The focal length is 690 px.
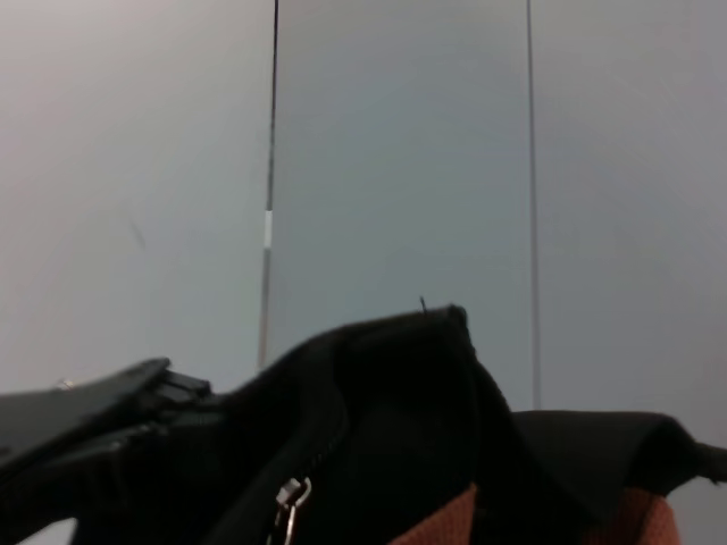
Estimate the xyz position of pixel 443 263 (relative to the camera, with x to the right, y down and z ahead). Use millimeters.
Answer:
(72, -10, 680)

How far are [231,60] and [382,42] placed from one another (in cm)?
26.4

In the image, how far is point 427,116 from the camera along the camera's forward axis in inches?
28.07

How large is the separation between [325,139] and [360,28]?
0.132 metres

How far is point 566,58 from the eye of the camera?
60.3cm

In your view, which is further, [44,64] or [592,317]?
[44,64]

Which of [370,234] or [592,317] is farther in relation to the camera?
[370,234]

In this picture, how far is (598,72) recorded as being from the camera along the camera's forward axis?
1.903 ft

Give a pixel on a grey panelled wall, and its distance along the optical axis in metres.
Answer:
(398, 147), 0.744 metres

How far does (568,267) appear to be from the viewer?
1.904ft

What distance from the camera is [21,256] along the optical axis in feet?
2.421

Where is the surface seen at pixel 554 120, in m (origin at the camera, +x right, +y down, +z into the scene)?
(0.161, -0.134, 0.605)

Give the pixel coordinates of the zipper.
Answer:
(324, 447)

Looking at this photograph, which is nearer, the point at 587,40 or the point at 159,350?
the point at 587,40

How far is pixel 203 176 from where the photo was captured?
35.32 inches

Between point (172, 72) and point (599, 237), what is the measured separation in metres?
0.586

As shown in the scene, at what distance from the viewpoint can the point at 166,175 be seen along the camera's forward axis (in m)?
0.862

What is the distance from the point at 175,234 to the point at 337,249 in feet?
0.710

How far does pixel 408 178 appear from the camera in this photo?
72.8cm
